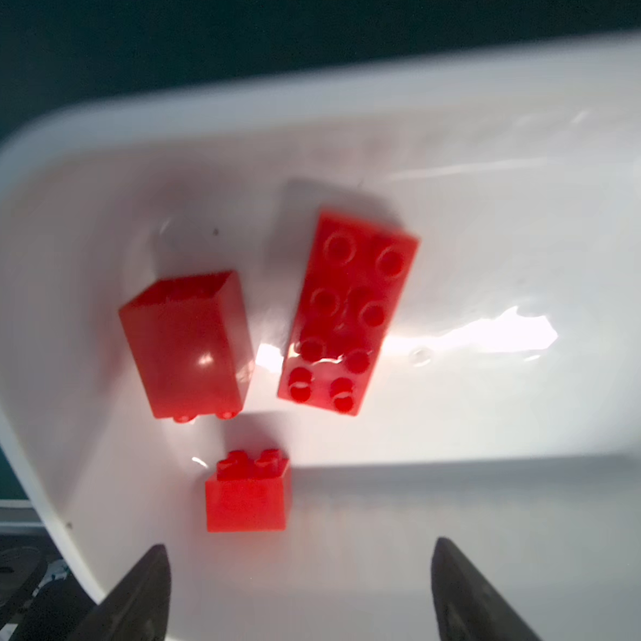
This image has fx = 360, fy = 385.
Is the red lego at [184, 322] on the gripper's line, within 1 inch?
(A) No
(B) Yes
(A)
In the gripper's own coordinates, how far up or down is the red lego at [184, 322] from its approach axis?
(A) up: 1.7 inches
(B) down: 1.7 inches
(A)
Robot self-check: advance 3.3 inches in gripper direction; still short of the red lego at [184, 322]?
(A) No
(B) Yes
(A)
